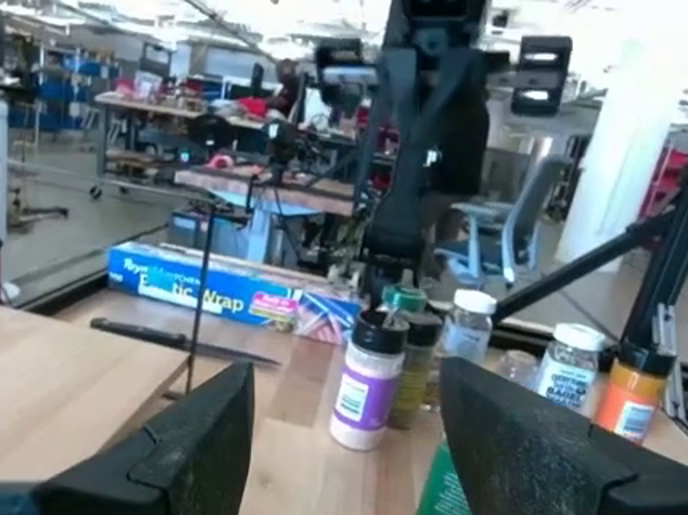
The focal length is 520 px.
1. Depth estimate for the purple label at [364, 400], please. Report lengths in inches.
That's 16.5 in.
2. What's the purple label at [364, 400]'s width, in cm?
Approximately 4.4 cm.
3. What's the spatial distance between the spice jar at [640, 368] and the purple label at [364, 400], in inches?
Straight line: 10.7 in.
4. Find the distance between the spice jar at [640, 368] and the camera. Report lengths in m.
It's roughly 0.478 m from the lens.
